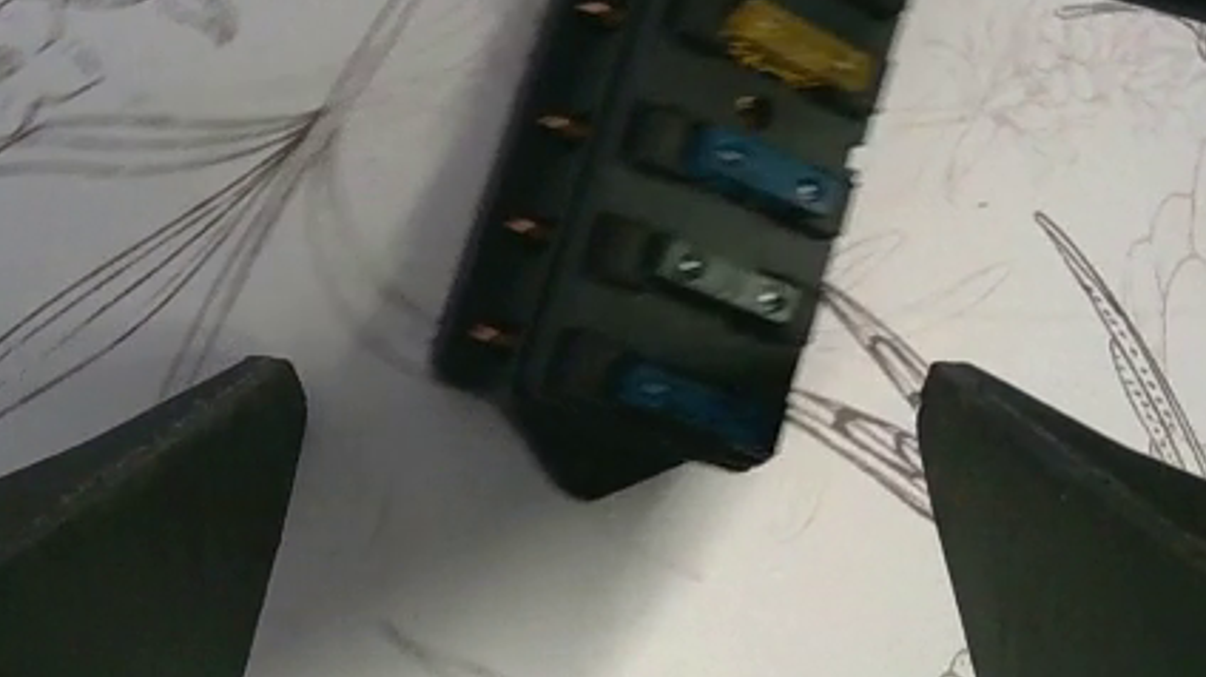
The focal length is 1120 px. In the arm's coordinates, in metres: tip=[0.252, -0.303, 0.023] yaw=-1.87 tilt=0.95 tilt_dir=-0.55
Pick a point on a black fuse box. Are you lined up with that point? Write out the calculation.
Black fuse box: at (630, 308)
Spot straight below the gripper: (569, 382)
Gap right in the picture ≈ 0.004 m
Gap up in the picture ≈ 0.010 m
Picture right, in the arm's axes = (cos(yaw), sin(yaw)) = (cos(-1.87), sin(-1.87)) = (-0.295, -0.956)
Picture up, in the arm's axes = (-sin(yaw), cos(yaw)) = (0.956, -0.295)
Move = gap right × picture right + gap up × picture up = 0.004 × (-0.295, -0.956) + 0.010 × (0.956, -0.295) = (0.008, -0.007) m
Target = tip + move = (0.252, -0.303) + (0.008, -0.007) = (0.260, -0.310) m
Length of the move = √(0.008² + (-0.007)²) = 0.011 m
Lined up (within 0.02 m)? 0.011 < 0.02, so yes
